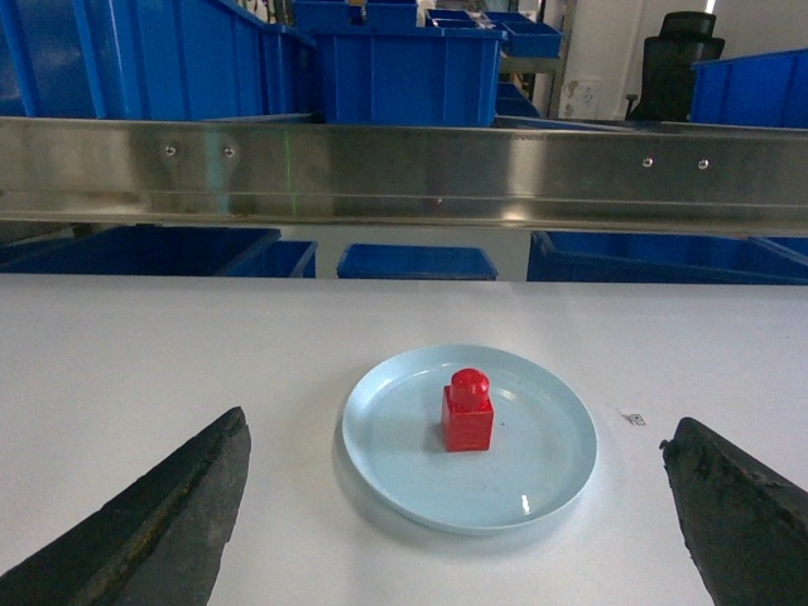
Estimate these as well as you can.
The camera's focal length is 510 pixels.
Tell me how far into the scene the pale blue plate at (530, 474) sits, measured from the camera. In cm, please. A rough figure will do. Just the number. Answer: 34
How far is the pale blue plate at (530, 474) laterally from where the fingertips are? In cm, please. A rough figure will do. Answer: 7 to the right
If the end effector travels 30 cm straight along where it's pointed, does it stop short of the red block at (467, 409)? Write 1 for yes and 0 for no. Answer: 0
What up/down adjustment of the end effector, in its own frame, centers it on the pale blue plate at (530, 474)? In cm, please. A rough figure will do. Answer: 20 down
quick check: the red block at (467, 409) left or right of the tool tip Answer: right
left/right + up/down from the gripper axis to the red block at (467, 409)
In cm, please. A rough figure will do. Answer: 3 to the right / 16 down
